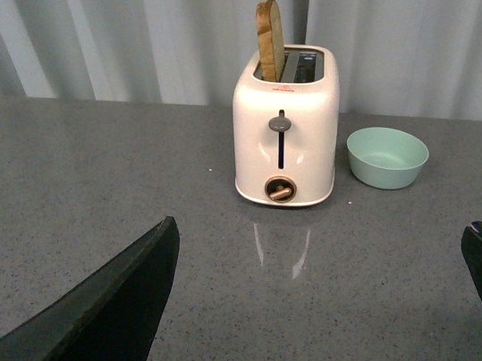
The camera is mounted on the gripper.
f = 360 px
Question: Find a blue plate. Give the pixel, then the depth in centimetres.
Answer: Can't see any blue plate

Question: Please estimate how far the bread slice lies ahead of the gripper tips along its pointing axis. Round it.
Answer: 36 cm

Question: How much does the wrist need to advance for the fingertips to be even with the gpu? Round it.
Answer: Gpu not visible

